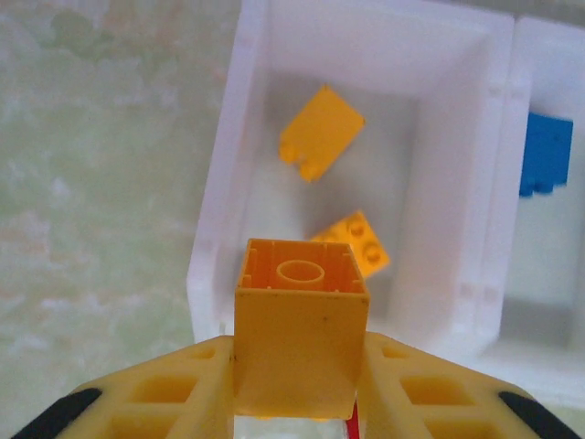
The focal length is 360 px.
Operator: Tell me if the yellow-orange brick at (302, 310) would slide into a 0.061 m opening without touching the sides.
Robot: yes
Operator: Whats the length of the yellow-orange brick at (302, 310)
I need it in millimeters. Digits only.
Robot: 46
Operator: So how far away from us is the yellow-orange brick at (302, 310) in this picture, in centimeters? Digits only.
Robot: 8.2
